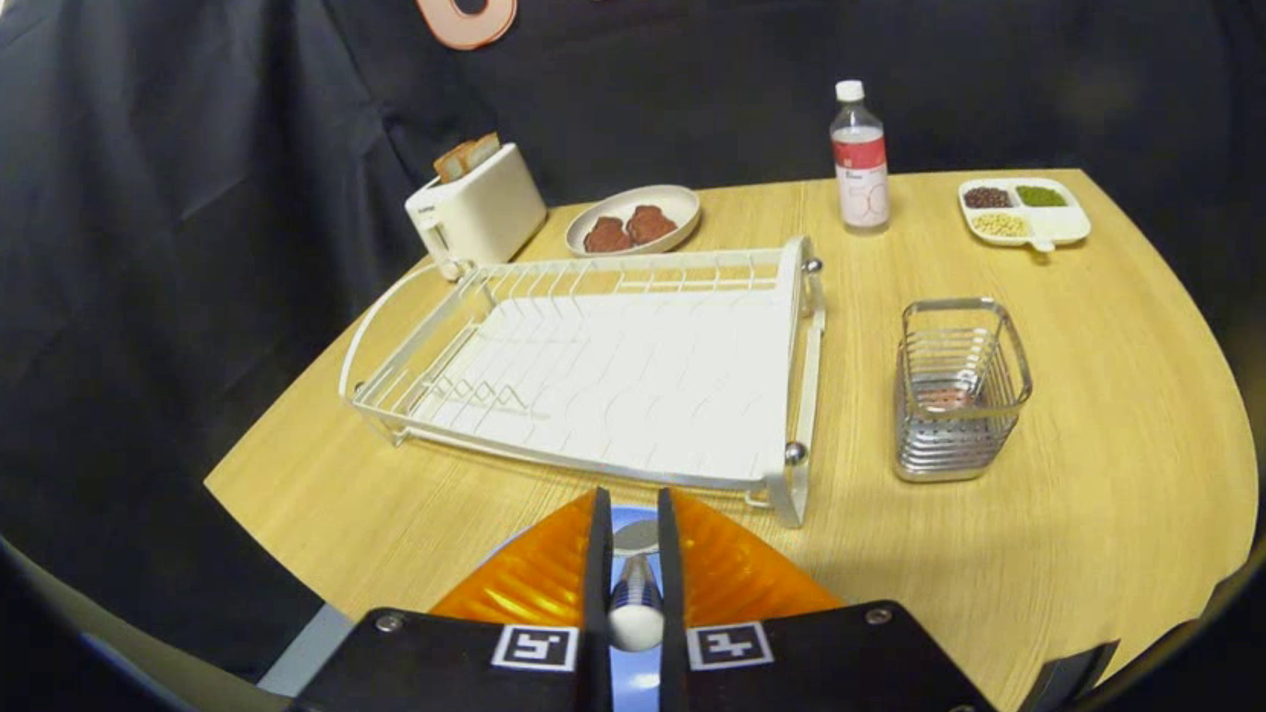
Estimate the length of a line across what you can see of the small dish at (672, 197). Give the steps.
Physical span ≈ 18.1 cm
Edges: (568, 228), (699, 214)
Span in the image = √((699 - 568)² + (228 - 214)²) = 132 px
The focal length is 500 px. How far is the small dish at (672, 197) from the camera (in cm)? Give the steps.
Distance from the camera = focal length · physical span / span in the image = 500 · 18.1 / 132 = 68.6 cm
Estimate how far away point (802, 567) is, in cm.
23.1
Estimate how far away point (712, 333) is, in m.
0.433
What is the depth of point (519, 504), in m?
0.328
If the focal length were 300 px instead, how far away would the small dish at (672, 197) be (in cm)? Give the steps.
Distance from the camera = focal length · physical span / span in the image = 300 · 18.1 / 132 = 41.1 cm
